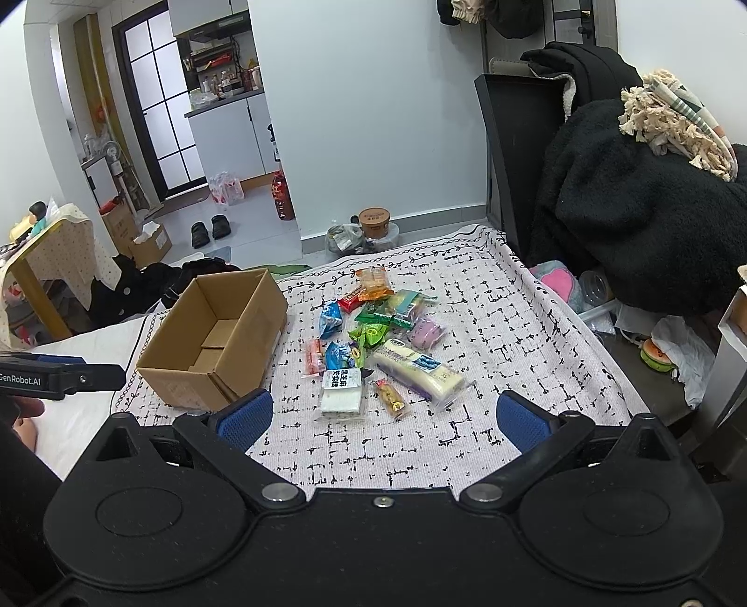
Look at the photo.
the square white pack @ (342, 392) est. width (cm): 5.2
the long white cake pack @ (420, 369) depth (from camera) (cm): 39.9
